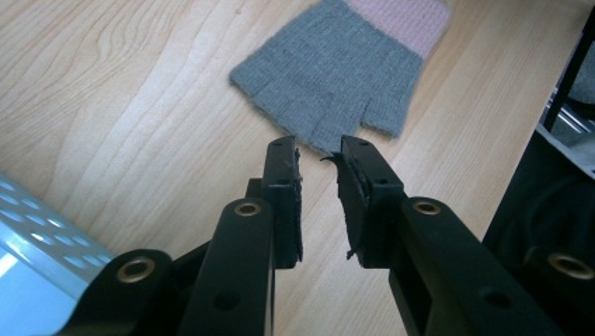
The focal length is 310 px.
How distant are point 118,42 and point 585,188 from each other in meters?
0.37

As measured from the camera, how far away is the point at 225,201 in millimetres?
184

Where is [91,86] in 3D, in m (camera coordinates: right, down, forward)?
(-0.126, -0.051, 0.186)

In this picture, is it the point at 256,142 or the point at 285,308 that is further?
the point at 256,142

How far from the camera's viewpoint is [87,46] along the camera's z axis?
0.19 meters

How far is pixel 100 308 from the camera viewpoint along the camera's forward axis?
0.166 feet

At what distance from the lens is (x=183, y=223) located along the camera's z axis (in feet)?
0.58

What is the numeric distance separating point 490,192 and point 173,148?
22.1 cm

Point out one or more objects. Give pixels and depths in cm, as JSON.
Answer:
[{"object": "table", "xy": [127, 111], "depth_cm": 18.6}]

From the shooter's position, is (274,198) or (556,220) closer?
(274,198)

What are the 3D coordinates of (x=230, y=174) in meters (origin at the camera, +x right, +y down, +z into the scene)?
(-0.041, 0.004, 0.189)

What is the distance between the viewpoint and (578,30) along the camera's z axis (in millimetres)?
277

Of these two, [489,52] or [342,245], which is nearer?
[342,245]

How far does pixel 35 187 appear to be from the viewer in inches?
6.59

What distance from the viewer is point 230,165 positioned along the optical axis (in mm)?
190

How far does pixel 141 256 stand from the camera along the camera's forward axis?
0.207 ft

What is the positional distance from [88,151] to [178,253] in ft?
0.26

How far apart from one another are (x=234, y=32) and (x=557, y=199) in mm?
285
